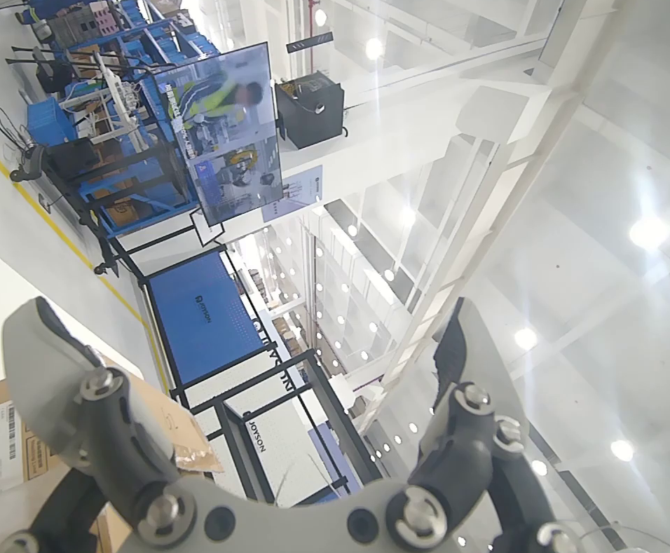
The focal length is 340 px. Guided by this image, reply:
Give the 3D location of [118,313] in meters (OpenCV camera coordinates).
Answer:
(-1.854, 0.316, 2.648)

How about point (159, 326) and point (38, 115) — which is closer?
point (38, 115)

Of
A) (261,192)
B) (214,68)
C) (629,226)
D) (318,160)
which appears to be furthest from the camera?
(629,226)

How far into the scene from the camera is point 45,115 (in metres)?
2.39

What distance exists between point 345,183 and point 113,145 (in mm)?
2736

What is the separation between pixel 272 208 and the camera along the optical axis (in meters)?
4.03

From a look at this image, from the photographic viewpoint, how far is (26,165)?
186.1cm

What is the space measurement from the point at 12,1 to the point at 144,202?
1723 millimetres

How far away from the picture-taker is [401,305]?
828.0cm

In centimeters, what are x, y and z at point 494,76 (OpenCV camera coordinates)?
(212.4, -266.3, 469.3)

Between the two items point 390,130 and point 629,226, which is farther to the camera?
point 629,226

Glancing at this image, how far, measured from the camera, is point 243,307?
141.85 inches

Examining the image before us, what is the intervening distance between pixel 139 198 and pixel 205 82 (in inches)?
54.92

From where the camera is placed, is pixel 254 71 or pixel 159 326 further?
pixel 159 326

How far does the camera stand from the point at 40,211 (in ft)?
6.53

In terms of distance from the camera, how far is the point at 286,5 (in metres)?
7.14

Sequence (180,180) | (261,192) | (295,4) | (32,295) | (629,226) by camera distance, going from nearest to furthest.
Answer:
(32,295)
(180,180)
(261,192)
(629,226)
(295,4)

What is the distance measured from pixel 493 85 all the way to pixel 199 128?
4.00 metres

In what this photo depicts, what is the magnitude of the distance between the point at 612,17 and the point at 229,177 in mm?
4855

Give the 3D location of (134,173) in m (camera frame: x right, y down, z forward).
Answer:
(-1.741, -0.905, 2.733)

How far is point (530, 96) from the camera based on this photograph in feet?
14.32

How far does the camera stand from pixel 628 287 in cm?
528.9

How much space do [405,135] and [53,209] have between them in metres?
4.01
